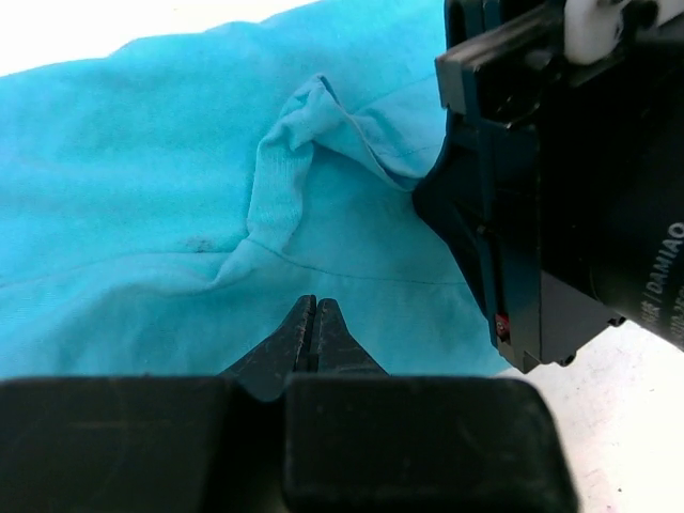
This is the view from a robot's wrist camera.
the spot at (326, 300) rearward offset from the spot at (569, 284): 4.5 centimetres.
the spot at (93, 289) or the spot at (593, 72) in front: The spot at (593, 72).
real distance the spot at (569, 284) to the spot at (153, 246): 14.2 centimetres.
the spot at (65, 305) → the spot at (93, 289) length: 1.1 centimetres.
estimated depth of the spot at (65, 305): 15.2 centimetres.
